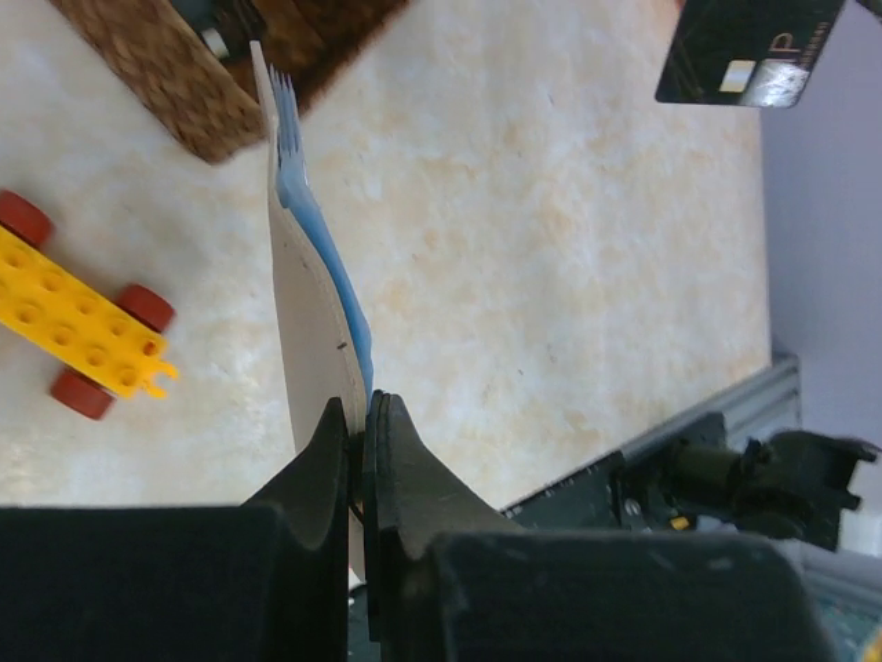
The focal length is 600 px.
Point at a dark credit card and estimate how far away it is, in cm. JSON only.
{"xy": [747, 42], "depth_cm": 20.8}
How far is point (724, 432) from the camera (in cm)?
63.3
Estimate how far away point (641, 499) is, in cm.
53.5
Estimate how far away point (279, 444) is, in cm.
34.1
